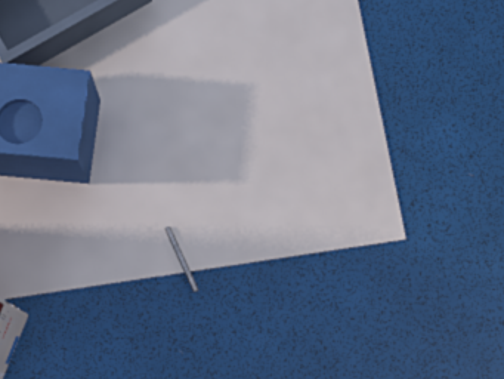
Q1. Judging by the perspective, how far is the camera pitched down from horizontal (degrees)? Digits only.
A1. 76

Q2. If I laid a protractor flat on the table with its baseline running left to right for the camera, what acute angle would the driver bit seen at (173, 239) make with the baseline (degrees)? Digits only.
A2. 65

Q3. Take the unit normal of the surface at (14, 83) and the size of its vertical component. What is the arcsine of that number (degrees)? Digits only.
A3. 90

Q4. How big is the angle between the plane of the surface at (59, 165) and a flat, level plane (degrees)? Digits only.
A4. 89

